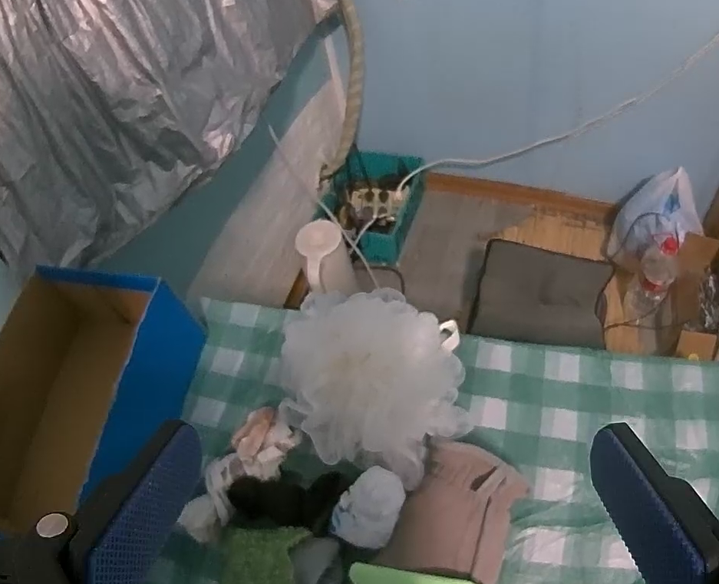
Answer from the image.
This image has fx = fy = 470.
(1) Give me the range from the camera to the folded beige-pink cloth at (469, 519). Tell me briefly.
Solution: Looks like 32.1cm.
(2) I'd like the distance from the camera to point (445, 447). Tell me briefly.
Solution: Roughly 35.0cm.
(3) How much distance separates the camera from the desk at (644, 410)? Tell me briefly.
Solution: Around 37.7cm.
